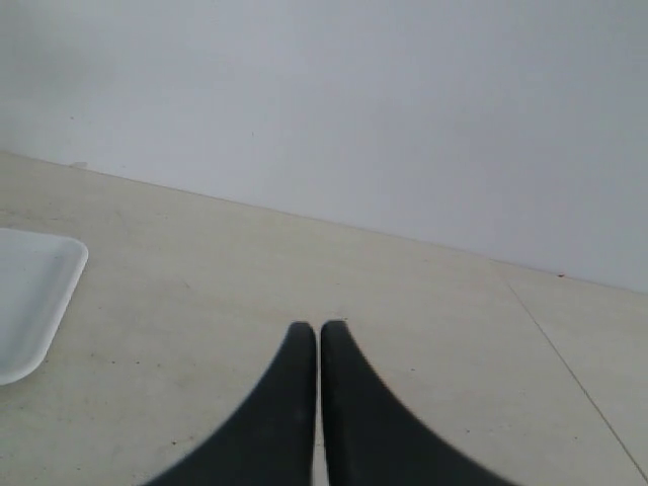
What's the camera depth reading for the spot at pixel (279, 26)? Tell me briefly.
Approximately 0.580m.
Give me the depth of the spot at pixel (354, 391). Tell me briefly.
0.084m or so.
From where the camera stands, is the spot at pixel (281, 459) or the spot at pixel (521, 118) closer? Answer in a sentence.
The spot at pixel (281, 459) is nearer.
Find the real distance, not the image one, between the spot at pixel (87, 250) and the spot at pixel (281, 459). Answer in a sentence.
I get 0.475m.
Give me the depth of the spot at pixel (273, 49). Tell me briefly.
Roughly 0.592m.
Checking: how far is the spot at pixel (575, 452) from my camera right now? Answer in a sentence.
It's roughly 0.426m from the lens.
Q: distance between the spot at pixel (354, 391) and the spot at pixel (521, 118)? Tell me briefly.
Straight line: 0.630m.
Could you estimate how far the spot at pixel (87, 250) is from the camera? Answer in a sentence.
I'd say 0.485m.
